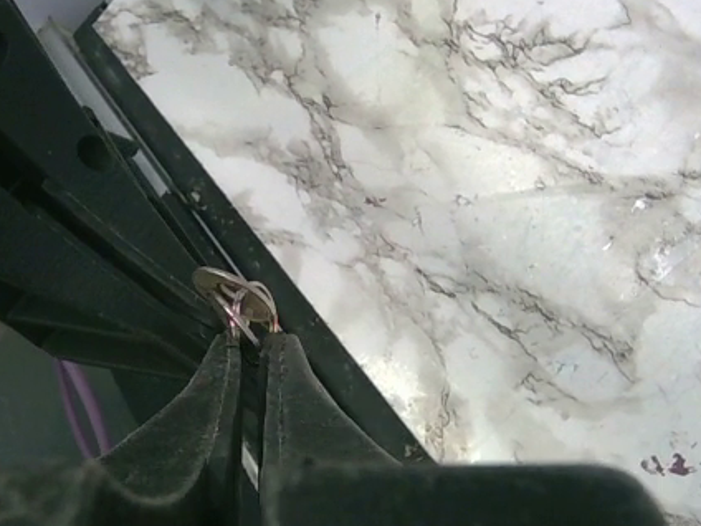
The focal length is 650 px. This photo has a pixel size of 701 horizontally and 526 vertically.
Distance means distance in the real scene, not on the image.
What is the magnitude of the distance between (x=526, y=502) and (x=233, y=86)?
1.656 feet

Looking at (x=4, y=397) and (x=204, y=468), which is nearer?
(x=204, y=468)

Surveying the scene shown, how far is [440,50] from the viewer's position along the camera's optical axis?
1.414ft

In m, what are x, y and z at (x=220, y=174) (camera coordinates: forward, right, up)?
(0.488, -0.099, 0.067)

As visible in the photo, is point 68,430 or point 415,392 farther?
point 68,430

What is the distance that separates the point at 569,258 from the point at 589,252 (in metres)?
0.01

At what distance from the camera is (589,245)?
361 mm

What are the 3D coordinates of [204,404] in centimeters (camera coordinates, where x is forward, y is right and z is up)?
(9.9, -2.3, -2.2)

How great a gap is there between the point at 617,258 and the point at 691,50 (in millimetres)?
121

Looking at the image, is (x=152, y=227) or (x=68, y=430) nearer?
(x=152, y=227)

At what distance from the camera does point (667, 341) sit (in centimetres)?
33.4

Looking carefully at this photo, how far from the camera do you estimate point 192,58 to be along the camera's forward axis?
0.53 meters

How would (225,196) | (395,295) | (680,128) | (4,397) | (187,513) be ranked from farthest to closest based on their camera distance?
(4,397)
(225,196)
(395,295)
(680,128)
(187,513)

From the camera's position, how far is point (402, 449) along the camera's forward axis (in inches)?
15.00

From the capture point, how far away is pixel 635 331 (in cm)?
34.1

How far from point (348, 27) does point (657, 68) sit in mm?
207

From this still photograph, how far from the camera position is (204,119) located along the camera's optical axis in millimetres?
509

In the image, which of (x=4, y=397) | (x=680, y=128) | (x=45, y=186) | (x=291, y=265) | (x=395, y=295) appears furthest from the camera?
(x=4, y=397)

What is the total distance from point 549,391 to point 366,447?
11.37 inches

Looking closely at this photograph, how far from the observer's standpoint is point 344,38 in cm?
46.8

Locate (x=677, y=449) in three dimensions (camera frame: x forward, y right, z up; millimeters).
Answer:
(321, 155, -89)

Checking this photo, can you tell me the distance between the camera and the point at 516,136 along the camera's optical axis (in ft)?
1.29
